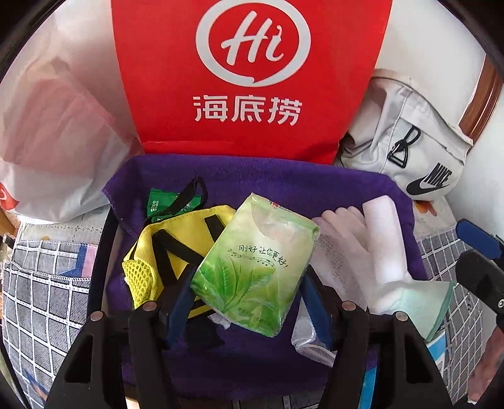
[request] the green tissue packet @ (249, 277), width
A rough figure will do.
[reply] 5 centimeters
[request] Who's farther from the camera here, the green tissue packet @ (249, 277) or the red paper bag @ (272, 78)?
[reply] the red paper bag
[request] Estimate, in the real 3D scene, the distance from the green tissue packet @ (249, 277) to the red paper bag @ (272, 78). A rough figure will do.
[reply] 15 centimeters
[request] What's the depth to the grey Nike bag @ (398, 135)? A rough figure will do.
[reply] 18 centimeters
